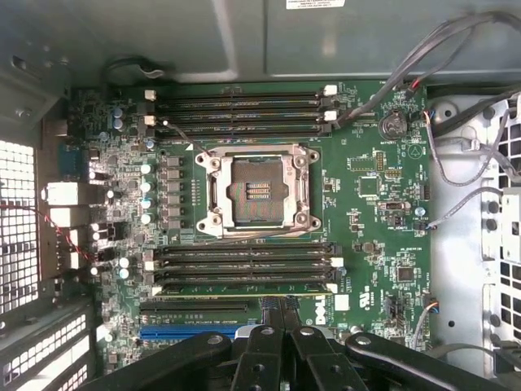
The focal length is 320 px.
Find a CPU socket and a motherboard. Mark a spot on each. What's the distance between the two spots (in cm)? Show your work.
CPU socket: at (257, 183), depth ≈ 26.6 cm
Motherboard: at (238, 199), depth ≈ 26.6 cm
Offset in the image plane ≈ 2.1 cm
Depth offset = 26.6 - 26.6 = 0.0 cm
Straight-line distance = √(offset in the image plane² + depth offset²) = √(2.1² + 0.0²) = 2.1 cm
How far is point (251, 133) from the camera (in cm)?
26.6
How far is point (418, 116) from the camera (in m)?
0.27
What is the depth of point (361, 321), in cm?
26.8
